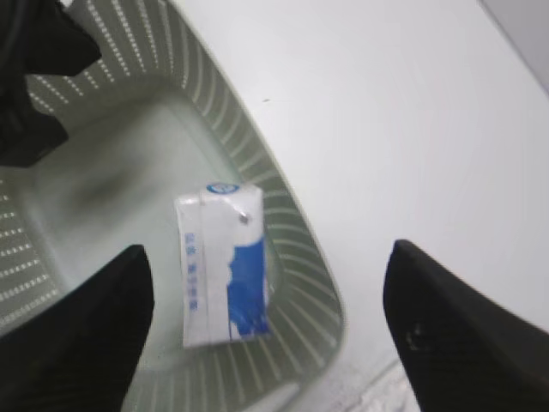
Query: In the approach direction, what's the distance between the fingertips and the basket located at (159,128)?
Result: approximately 198 mm
Query: Find the left/right offset of the basket relative to the tips of the gripper.
Result: 78 mm to the left
